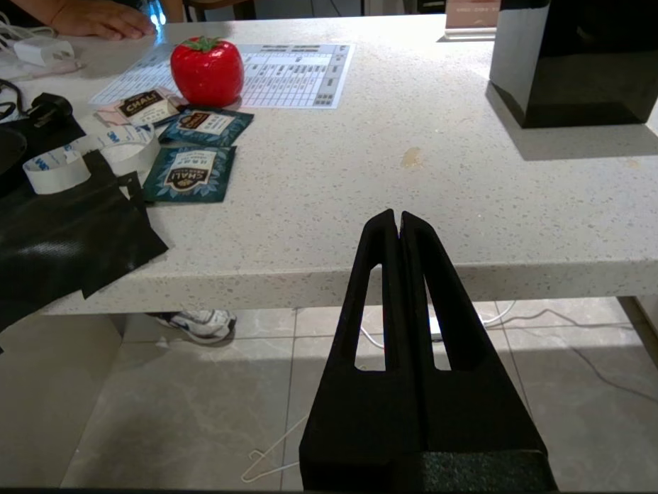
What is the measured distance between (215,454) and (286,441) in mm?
178

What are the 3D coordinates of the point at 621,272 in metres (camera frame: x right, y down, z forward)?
(0.202, 0.017, 0.304)

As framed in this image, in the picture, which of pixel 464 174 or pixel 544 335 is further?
pixel 544 335

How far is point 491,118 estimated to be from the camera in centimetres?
47.7

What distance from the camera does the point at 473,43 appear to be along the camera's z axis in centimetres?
64.6

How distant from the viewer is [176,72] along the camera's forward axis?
18.51 inches

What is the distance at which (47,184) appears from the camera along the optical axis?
1.158 feet

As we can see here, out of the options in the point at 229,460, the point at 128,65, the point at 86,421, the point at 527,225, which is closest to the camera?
the point at 527,225

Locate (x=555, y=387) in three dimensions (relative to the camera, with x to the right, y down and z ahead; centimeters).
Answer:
(58.7, 36.4, 114.9)

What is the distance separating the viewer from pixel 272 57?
2.109ft

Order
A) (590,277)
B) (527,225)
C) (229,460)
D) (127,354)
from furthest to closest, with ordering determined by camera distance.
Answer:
(127,354), (229,460), (527,225), (590,277)

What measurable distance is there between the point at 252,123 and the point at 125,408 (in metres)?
1.08

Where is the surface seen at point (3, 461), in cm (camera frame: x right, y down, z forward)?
(-66.8, 44.2, 98.6)

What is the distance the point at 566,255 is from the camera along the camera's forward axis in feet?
1.03

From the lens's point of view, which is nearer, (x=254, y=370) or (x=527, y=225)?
(x=527, y=225)

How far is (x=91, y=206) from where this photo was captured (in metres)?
0.33

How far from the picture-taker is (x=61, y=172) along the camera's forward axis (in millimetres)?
357

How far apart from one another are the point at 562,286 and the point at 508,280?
0.04m

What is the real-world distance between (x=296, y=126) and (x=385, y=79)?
0.16 metres

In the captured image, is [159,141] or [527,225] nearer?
[527,225]

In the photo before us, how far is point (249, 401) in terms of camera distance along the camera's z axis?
1235 mm

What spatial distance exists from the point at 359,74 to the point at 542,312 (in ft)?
3.31

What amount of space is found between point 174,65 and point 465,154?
0.982 feet
